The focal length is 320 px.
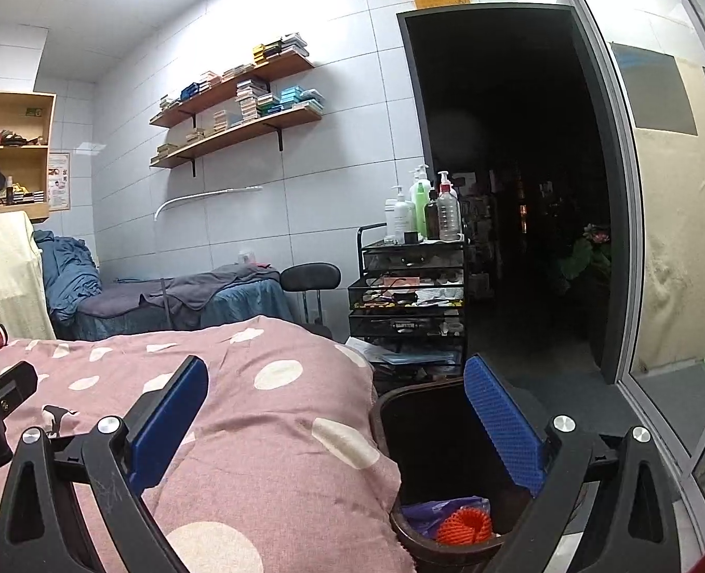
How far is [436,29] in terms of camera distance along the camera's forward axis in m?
1.202

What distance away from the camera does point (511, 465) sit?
7.6 cm

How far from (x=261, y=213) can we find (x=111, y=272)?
1905 mm

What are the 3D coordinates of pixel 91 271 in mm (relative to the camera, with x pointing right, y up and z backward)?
(-1922, 82, -1778)

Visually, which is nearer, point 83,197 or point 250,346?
point 250,346

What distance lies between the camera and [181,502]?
0.565ft

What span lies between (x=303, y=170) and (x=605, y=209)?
7.863 ft

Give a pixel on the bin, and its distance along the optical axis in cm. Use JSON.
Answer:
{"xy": [434, 452], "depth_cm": 48.1}

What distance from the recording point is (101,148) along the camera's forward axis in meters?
2.211

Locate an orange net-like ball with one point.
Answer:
(464,527)

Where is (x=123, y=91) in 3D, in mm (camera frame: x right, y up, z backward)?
(-2107, 1780, -1974)

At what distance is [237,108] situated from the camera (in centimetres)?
159.9

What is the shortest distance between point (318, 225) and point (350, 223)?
171 millimetres

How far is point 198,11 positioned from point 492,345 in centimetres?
342.0

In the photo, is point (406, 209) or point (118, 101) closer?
point (406, 209)

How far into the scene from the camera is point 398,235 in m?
1.041

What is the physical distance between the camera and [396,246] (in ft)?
3.293

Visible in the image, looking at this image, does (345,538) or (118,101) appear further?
(118,101)

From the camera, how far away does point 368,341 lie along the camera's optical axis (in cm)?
106.7
